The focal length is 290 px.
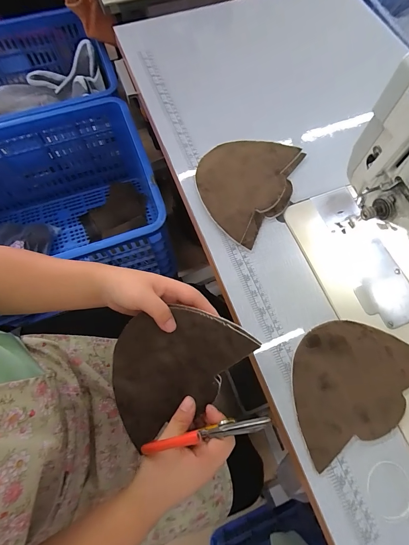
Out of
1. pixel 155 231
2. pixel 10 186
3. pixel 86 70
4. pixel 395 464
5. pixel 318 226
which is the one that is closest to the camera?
pixel 395 464

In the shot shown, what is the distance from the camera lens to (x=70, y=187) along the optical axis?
906 mm

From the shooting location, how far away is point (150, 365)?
34.5 cm

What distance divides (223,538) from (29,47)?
1.635 m

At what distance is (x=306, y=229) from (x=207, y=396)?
0.902 feet

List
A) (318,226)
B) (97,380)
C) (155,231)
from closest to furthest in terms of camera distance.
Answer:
(318,226) → (97,380) → (155,231)

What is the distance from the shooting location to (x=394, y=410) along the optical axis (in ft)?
1.108

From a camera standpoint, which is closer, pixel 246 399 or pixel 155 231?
pixel 155 231

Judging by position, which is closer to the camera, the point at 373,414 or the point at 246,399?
the point at 373,414

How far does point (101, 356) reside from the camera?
53.9 centimetres

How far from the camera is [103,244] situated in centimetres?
57.9

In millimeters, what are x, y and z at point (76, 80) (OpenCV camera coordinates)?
(-422, -637, 949)

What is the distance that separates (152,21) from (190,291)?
0.609m

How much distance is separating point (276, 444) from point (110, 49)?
1234 millimetres

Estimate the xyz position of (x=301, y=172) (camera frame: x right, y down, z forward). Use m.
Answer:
(0.155, -0.161, 0.460)

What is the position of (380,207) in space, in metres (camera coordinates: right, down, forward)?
(0.183, -0.067, 0.298)

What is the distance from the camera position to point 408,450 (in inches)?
12.82

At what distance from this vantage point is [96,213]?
2.948ft

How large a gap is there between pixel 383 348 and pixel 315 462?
160 millimetres

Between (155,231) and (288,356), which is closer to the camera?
(288,356)

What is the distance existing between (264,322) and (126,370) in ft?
0.610

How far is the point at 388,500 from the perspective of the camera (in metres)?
0.309

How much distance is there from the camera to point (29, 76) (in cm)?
92.2
